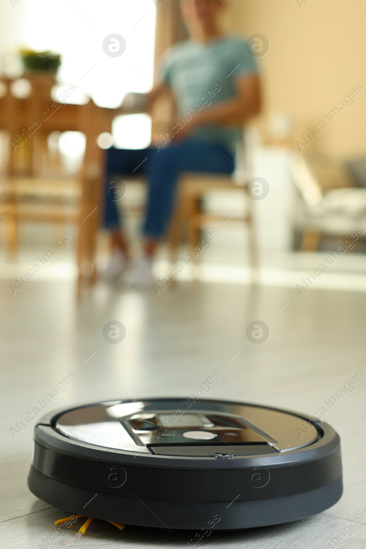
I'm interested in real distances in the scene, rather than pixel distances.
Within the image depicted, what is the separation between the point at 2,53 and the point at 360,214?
2810 mm

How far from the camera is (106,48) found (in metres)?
5.33

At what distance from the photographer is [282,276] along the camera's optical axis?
365 centimetres

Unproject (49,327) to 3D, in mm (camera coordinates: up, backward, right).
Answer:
(-143, -1839, -361)

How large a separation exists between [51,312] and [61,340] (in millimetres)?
496

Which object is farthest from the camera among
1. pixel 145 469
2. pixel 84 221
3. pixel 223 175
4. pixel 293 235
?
pixel 293 235

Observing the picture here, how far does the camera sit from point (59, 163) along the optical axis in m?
4.52

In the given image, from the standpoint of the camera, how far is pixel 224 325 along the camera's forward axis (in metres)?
2.02

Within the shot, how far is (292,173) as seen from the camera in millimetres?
5371

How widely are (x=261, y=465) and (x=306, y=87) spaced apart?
6.11 meters

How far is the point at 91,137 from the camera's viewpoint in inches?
99.7

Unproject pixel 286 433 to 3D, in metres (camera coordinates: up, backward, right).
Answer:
(-0.16, -0.68, 0.10)

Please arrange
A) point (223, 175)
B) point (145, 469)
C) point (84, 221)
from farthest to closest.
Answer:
point (223, 175)
point (84, 221)
point (145, 469)

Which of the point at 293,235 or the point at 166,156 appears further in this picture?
the point at 293,235

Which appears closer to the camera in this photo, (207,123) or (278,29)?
(207,123)

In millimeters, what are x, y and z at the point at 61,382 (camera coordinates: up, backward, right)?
(-191, -1201, -214)

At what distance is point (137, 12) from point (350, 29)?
6.20ft

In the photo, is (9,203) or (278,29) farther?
(278,29)

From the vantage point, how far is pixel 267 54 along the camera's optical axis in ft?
21.3

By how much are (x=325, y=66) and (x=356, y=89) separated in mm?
374

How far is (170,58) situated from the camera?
3.27 metres

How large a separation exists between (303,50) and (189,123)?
3795 millimetres

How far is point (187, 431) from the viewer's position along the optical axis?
0.66 metres
